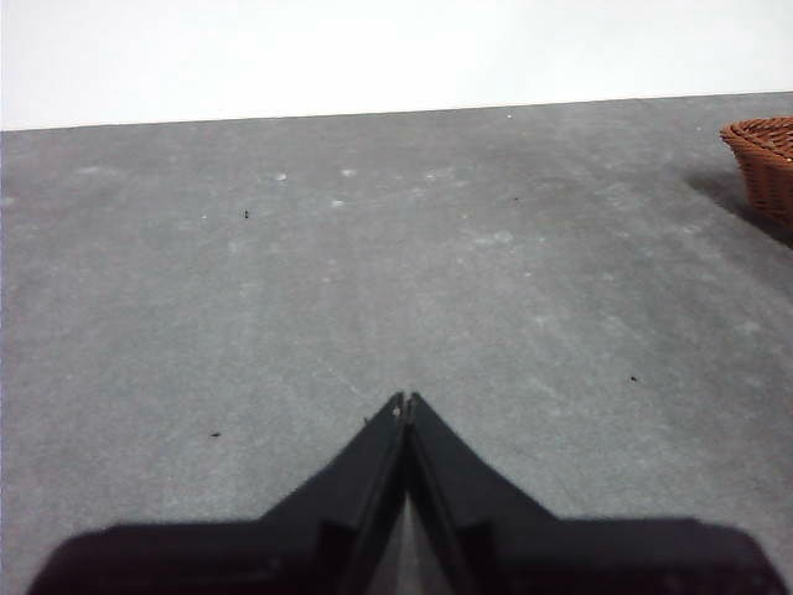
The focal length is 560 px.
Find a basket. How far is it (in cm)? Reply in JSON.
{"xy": [761, 143], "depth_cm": 43.1}
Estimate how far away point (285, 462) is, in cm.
25.7
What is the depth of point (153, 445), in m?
0.266
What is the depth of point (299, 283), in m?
0.382
